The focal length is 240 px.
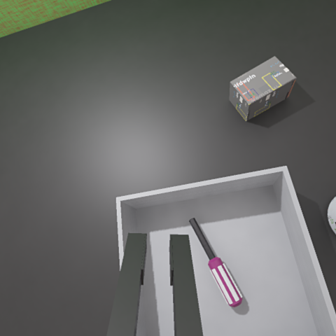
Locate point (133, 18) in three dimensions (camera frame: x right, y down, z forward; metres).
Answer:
(-0.068, -0.292, 0.467)

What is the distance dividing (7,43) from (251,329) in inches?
27.05

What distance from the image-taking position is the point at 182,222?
0.317m

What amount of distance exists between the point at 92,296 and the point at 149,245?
9.9 centimetres

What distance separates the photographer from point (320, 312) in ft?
0.760

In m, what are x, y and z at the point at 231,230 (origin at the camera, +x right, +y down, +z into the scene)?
(0.079, 0.078, 0.302)

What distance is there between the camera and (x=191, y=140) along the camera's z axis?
1.170ft

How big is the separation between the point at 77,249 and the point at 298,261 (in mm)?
280

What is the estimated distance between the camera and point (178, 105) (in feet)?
1.249

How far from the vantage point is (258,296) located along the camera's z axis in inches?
10.76

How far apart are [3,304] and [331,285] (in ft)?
1.382

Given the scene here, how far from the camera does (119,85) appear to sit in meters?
0.419

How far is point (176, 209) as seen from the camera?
1.064 ft

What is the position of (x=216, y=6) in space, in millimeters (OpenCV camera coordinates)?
(86, -290, 432)

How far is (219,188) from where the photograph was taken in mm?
289

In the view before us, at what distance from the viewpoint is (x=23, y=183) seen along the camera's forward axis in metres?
0.394
